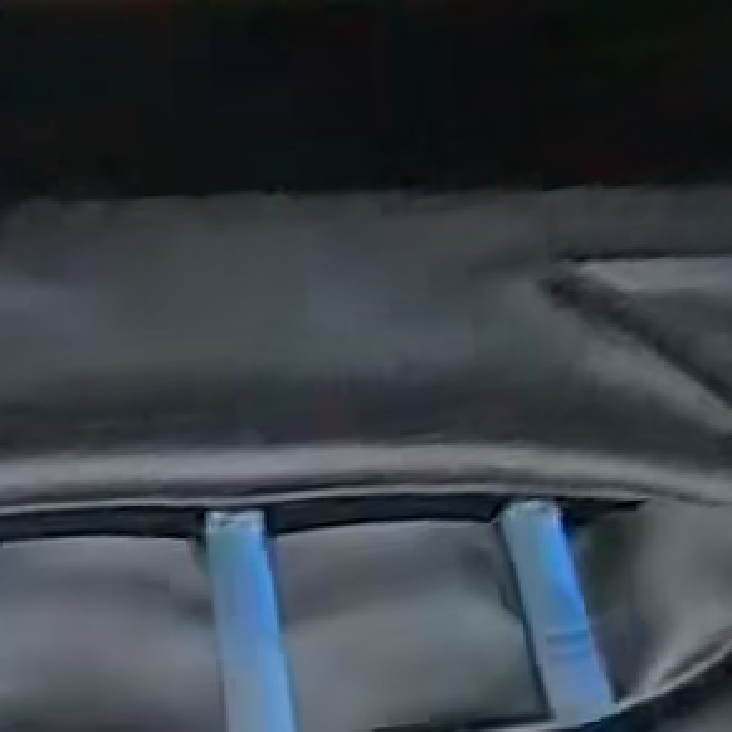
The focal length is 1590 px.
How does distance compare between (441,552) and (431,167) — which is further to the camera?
(431,167)

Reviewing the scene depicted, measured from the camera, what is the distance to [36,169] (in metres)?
0.637

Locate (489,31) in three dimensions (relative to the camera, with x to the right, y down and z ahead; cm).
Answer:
(5.0, -13.6, 66.9)

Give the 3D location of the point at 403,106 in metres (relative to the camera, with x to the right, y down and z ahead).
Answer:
(0.015, -0.107, 0.671)

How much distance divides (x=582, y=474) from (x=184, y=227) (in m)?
0.207

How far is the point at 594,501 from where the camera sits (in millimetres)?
520

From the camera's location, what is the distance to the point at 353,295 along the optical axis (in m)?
0.632

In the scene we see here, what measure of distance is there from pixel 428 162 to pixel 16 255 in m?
0.175

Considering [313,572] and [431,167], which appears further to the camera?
[431,167]

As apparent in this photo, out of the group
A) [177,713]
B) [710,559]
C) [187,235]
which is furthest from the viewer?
[187,235]

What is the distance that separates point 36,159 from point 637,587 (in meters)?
0.300

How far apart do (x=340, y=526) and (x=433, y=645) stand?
0.053m

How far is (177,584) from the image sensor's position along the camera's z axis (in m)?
0.490

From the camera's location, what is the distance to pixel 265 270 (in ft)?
2.092

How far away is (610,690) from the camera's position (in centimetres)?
46.9

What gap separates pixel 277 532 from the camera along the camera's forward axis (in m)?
0.506

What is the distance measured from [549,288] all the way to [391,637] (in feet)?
0.591

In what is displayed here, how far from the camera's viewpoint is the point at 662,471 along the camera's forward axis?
53.0 centimetres

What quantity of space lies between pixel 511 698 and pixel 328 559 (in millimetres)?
74

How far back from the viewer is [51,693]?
0.455 meters

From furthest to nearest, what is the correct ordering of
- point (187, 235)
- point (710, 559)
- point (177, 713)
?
point (187, 235) > point (710, 559) > point (177, 713)

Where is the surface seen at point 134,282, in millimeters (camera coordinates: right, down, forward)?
(-92, -33, 629)

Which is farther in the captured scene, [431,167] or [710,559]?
[431,167]
